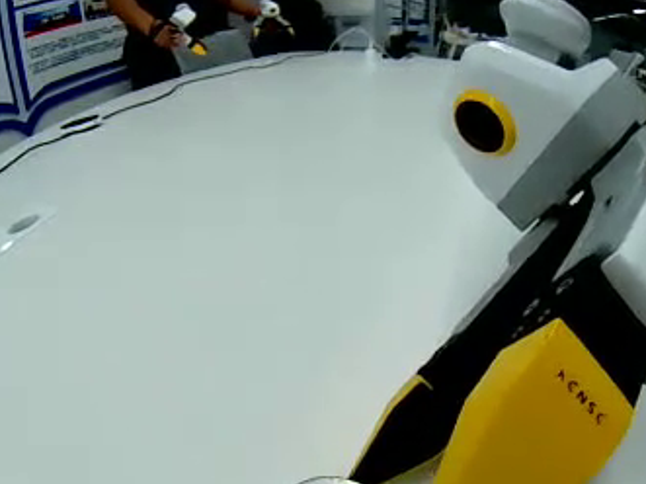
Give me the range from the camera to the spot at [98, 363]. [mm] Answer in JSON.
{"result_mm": 194}
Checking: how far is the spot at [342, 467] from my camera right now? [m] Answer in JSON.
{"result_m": 0.144}
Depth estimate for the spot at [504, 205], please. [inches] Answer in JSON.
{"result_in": 6.5}
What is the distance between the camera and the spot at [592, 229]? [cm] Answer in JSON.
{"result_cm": 9.2}
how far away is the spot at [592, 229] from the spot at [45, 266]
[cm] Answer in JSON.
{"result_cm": 35.4}
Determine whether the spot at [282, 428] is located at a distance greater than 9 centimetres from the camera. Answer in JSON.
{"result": true}
